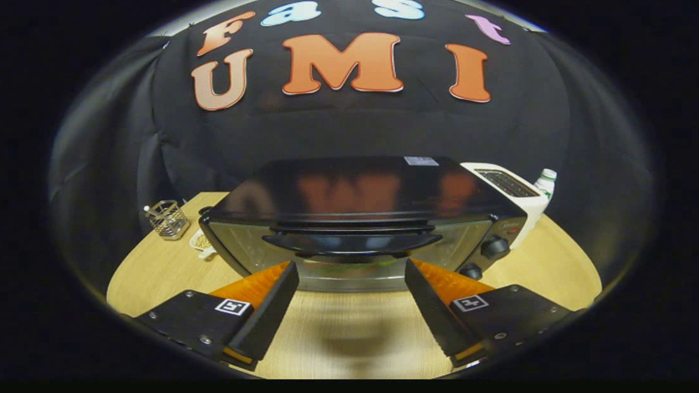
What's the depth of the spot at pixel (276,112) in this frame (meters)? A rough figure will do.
0.64
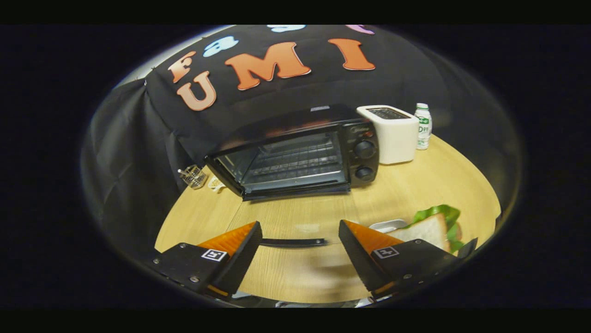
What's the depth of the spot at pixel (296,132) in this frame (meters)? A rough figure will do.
0.28
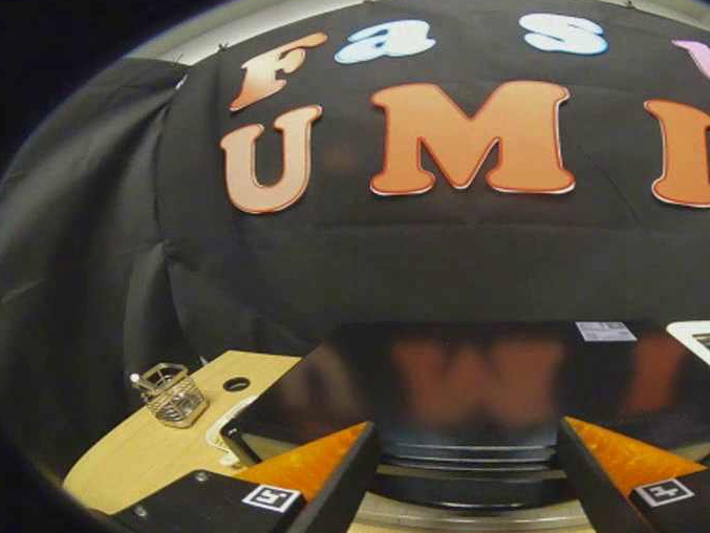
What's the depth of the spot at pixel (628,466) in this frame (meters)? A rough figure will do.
0.07
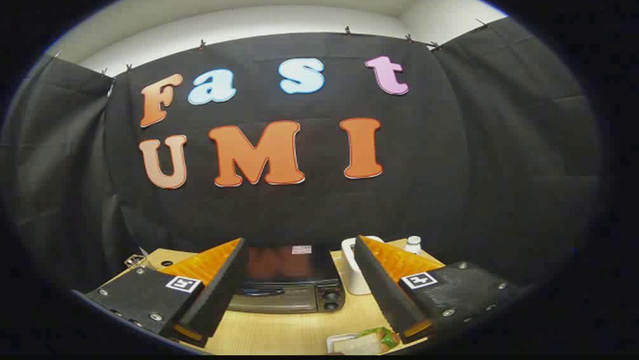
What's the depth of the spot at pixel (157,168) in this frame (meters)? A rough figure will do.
0.81
